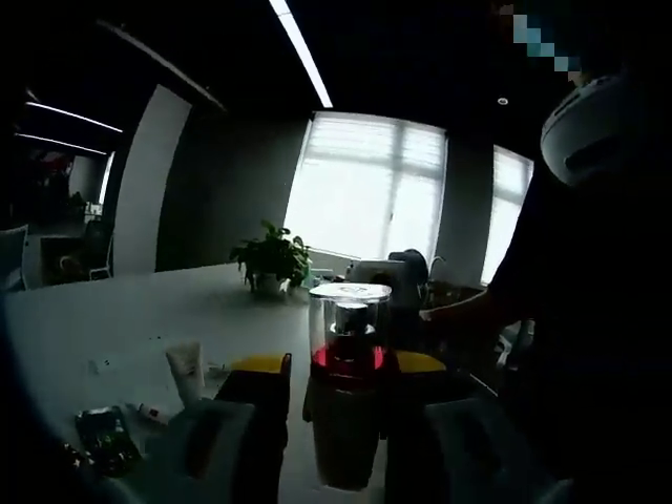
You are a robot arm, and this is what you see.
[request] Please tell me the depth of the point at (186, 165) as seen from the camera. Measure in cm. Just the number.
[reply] 268.7
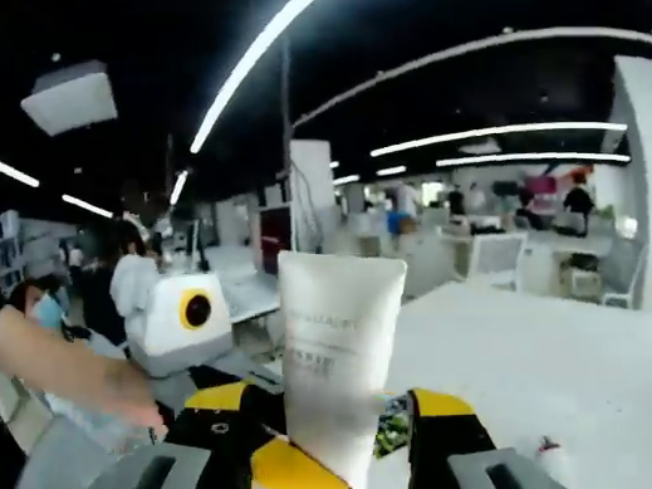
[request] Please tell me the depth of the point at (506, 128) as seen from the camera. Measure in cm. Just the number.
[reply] 355.2
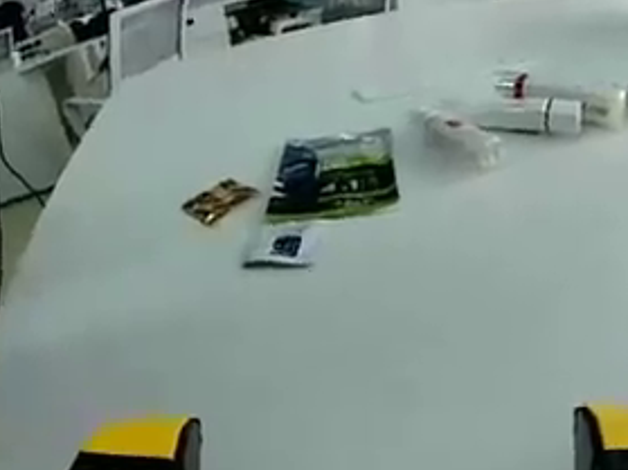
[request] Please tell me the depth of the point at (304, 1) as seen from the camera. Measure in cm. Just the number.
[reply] 241.2
